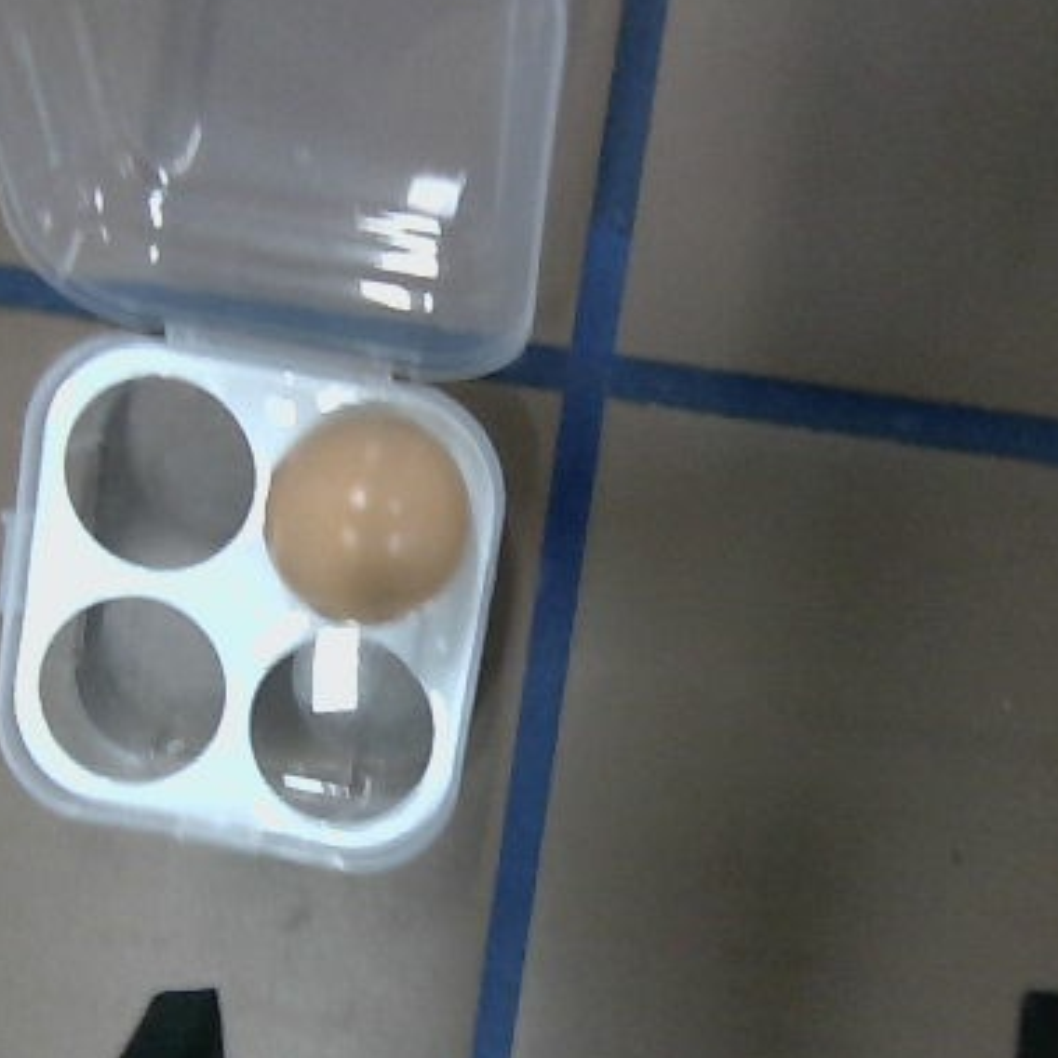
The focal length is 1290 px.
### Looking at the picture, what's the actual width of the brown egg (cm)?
4.0

